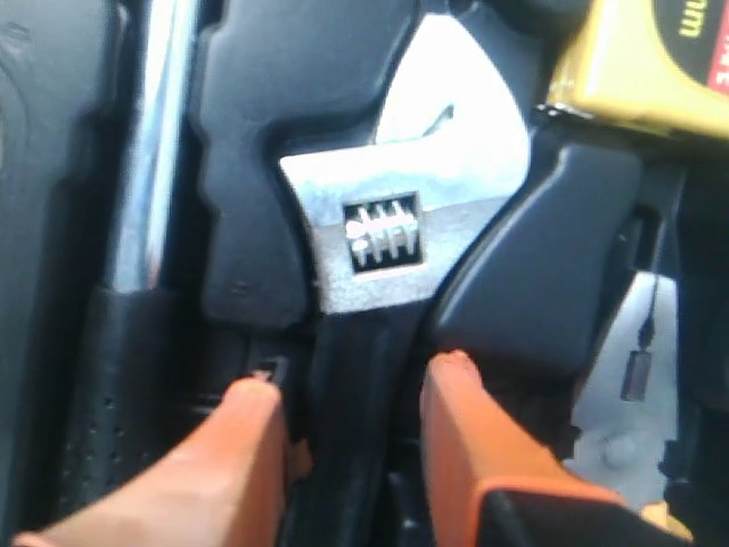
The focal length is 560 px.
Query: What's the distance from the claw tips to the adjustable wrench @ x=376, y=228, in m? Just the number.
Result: 0.039
